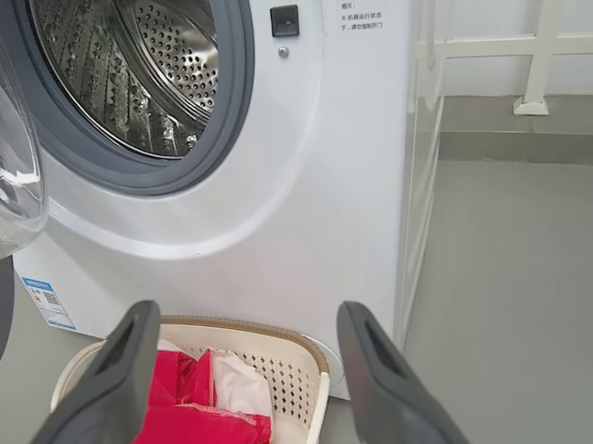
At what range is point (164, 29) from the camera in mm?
624

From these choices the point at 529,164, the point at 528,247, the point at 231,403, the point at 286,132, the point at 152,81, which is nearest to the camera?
the point at 286,132

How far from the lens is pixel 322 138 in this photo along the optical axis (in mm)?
361

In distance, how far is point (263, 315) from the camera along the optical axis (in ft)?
1.664

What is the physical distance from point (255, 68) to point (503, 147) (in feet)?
2.500

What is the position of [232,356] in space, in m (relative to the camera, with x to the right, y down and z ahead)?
(-0.073, 0.155, 0.506)

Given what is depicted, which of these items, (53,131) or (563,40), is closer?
(53,131)

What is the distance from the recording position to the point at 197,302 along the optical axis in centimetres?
53.7

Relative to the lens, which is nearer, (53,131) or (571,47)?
(53,131)

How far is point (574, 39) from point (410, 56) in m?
0.805

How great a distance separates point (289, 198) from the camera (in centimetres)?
40.3

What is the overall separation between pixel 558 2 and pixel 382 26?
0.781 m

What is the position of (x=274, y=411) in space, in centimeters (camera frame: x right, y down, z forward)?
(-2.5, 22.1, 51.6)

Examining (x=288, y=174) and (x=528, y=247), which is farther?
(x=528, y=247)

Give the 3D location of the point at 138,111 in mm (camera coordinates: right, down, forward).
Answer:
(-214, -151, 591)

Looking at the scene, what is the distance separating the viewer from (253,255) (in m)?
0.458

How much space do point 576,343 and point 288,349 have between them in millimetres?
377

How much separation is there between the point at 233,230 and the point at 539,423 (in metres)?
0.397

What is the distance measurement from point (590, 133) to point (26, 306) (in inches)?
44.66

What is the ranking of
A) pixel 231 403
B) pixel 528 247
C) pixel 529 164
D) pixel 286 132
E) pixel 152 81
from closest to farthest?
pixel 286 132
pixel 231 403
pixel 152 81
pixel 528 247
pixel 529 164

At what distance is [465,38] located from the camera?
1.006 metres

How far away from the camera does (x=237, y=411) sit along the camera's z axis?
483 millimetres

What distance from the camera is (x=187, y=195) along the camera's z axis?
18.52 inches
